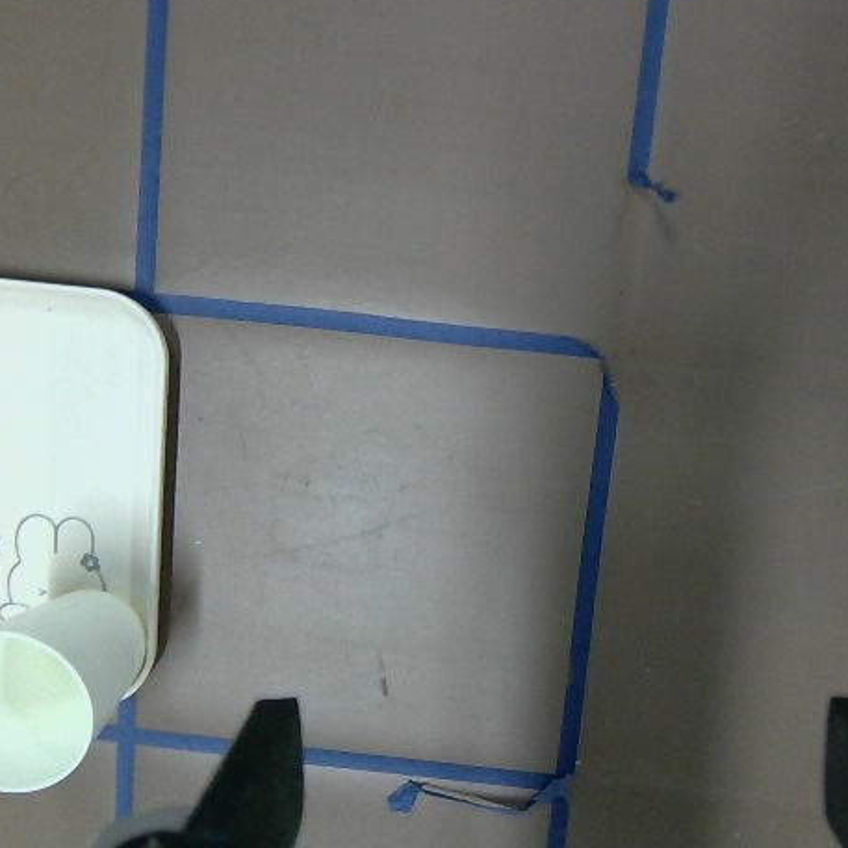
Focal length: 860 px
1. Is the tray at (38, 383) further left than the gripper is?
yep
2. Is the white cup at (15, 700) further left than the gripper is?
yep
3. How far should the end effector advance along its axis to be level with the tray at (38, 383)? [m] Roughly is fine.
approximately 0.29m
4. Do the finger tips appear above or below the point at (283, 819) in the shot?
above
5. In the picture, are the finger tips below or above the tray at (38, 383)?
below
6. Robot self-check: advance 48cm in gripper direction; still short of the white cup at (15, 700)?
nope
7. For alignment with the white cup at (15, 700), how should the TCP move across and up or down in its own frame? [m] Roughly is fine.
left: 0.26m and down: 0.12m
